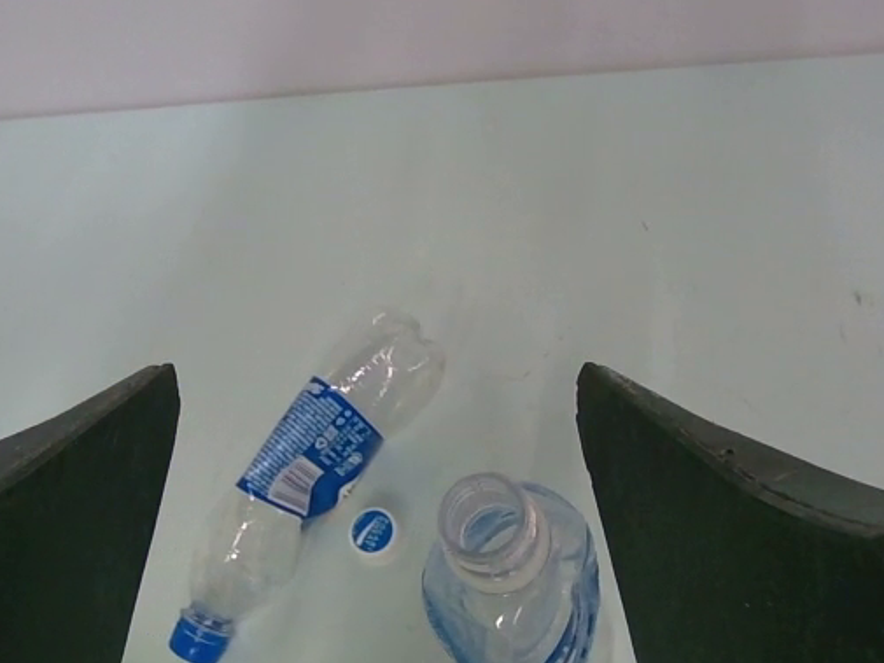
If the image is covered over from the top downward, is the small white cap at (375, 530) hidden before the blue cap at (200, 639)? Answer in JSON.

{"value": "yes"}

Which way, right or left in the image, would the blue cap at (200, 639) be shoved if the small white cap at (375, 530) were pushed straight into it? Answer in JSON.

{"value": "left"}

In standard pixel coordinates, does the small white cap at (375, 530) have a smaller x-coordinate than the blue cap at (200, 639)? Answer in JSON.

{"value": "no"}

